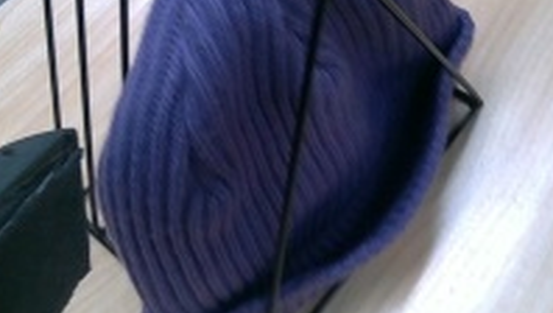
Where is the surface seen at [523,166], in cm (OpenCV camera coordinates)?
(12.9, 0.5, 31.6)

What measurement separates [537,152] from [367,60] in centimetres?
14.0

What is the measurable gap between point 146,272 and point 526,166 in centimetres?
20.5

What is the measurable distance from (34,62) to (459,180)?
0.304 metres

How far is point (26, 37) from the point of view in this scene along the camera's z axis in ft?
1.480

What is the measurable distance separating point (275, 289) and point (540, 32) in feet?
0.769

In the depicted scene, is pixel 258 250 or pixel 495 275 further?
pixel 495 275

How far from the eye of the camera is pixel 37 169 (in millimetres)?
83

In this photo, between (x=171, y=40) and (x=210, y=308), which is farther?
(x=210, y=308)

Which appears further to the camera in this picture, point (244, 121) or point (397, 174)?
point (397, 174)

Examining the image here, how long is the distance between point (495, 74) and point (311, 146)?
0.177m

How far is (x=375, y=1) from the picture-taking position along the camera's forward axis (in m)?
0.212

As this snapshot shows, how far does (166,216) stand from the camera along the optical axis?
195 millimetres

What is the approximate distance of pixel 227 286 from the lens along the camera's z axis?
237 millimetres

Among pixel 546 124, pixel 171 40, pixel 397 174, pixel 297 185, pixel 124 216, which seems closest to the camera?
pixel 171 40

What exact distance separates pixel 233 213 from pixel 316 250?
7.0 cm

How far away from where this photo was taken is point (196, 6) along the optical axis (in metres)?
0.173

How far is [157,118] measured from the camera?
179 mm

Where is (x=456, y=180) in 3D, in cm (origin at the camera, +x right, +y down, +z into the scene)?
(9.5, 1.2, 32.0)

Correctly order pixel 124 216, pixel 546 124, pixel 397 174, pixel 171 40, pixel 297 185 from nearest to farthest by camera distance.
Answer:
pixel 171 40 → pixel 124 216 → pixel 297 185 → pixel 397 174 → pixel 546 124

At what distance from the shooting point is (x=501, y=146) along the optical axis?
12.76 inches

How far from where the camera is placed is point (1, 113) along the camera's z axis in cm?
41.4

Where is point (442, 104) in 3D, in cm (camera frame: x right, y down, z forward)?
(7.9, -2.5, 28.6)
